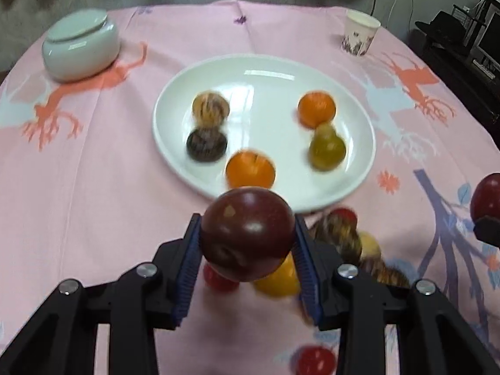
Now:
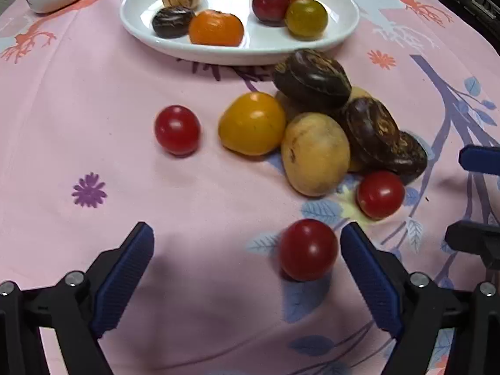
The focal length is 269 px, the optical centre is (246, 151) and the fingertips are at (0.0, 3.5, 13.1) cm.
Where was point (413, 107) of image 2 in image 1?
[408, 233]
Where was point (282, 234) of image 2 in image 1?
[298, 351]
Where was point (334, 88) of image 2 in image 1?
[349, 258]
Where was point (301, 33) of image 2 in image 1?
[321, 166]
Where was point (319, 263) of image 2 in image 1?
[323, 374]
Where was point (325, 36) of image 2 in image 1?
[342, 170]
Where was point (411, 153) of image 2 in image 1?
[398, 291]
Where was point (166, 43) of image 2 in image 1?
[201, 178]
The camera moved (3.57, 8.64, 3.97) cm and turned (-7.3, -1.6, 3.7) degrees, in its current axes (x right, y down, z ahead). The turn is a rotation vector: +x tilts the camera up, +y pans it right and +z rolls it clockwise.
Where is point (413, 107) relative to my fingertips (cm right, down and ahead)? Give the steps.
Match in image 1: (408, 233)
Lens distortion: too large to triangulate
Estimated depth ≈ 21.1 cm
Right of the camera ≈ 15.5 cm
Down from the camera ≈ -4.1 cm
Offset = (right, down, depth) - fingertips = (15.5, -4.1, 21.1) - (0.0, 3.5, 13.1) = (15.5, -7.6, 8.0) cm
Would the fingertips close on that exact spot? no
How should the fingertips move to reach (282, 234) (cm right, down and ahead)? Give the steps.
Match in image 1: (298, 351)
Lens distortion: too large to triangulate
Estimated depth ≈ 12.8 cm
Right of the camera ≈ 1.8 cm
Down from the camera ≈ 4.1 cm
Offset = (right, down, depth) - fingertips = (1.8, 4.1, 12.8) - (0.0, 3.5, 13.1) = (1.8, 0.6, -0.3) cm
Would the fingertips close on that exact spot? yes
